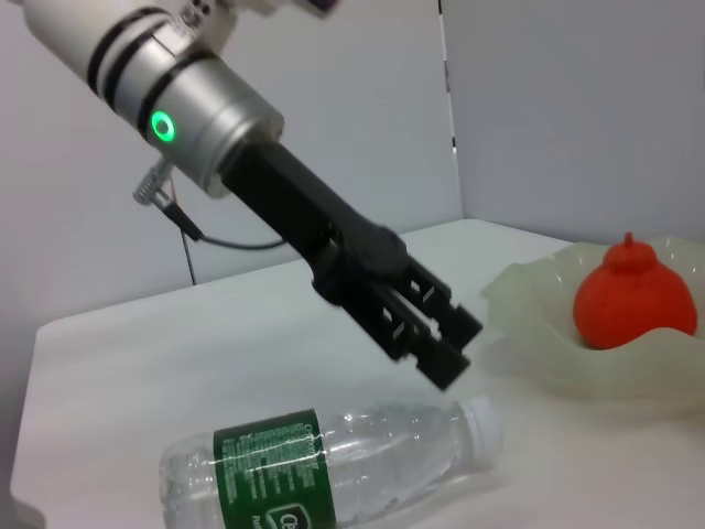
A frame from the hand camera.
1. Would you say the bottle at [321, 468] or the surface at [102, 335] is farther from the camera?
The surface at [102, 335].
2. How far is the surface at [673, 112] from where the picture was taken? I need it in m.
0.630 metres.
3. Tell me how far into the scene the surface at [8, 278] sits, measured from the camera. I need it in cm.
78.6 centimetres.
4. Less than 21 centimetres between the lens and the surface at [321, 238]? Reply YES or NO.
NO.
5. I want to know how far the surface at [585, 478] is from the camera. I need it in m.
0.362 metres.
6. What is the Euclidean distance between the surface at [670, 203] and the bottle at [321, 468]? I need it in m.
0.499 metres.
